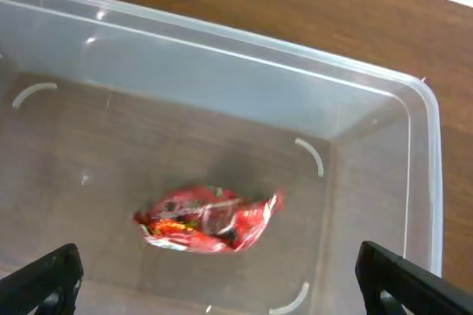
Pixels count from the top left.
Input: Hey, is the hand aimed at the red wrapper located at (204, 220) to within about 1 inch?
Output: No
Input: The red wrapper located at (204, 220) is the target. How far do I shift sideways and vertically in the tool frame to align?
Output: To line the gripper up with the red wrapper located at (204, 220) in its own frame, it should move 1.1 centimetres left and 5.2 centimetres down.
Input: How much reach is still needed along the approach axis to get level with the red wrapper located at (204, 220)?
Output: The fingertips would draw even with the red wrapper located at (204, 220) after a forward move of 8.6 centimetres.
